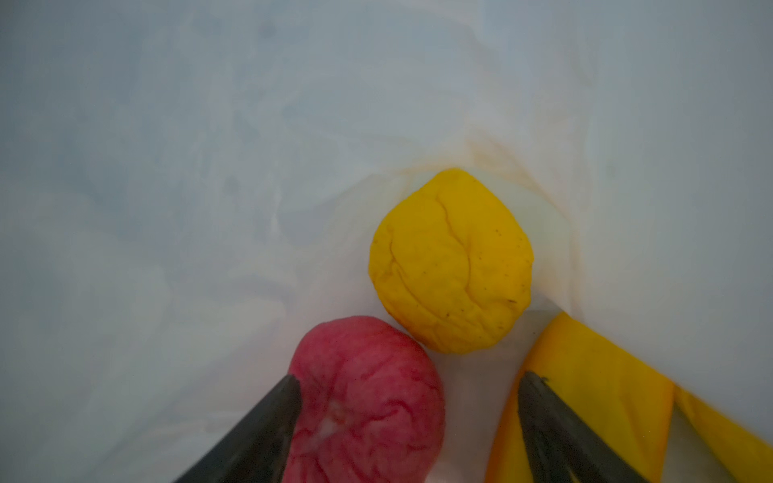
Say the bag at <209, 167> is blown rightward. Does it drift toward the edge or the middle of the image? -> the middle
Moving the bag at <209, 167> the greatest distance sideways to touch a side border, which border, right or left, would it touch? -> right
